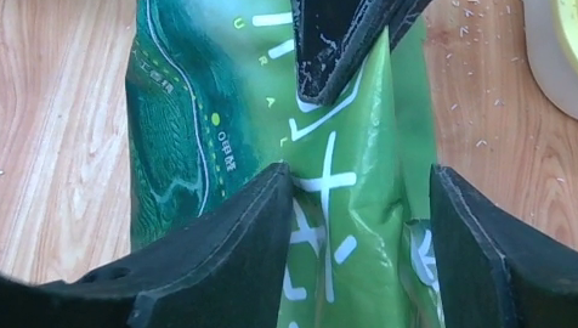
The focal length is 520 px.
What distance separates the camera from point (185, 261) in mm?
87

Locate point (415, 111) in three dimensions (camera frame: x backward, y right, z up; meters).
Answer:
(-0.176, 0.044, 0.018)

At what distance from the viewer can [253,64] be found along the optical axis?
0.559ft

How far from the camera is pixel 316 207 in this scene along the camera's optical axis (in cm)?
13.9

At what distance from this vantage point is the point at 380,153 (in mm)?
126

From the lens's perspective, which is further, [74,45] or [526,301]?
[74,45]

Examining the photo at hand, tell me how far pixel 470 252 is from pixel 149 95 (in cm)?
15.8

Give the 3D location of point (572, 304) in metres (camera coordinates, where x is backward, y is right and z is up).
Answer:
(-0.046, 0.026, -0.013)

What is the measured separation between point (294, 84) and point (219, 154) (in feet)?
0.143

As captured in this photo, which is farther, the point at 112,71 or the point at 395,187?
the point at 112,71

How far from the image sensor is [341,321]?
131 millimetres

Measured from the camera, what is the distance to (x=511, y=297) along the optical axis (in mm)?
67

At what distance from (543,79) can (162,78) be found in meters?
0.260

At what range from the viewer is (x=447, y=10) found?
1.188ft

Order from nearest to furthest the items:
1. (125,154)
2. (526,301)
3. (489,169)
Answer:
(526,301), (125,154), (489,169)

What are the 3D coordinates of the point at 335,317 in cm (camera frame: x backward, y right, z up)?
(-13.2, 1.2, -3.8)

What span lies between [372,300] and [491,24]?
0.305m

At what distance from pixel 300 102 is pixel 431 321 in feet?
0.241

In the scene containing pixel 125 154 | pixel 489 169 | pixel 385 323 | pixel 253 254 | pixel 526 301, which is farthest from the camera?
pixel 489 169

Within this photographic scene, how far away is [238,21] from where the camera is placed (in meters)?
0.166

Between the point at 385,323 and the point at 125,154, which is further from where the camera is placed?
the point at 125,154

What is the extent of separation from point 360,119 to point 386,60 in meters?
0.018

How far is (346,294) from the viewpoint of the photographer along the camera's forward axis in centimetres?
12.9
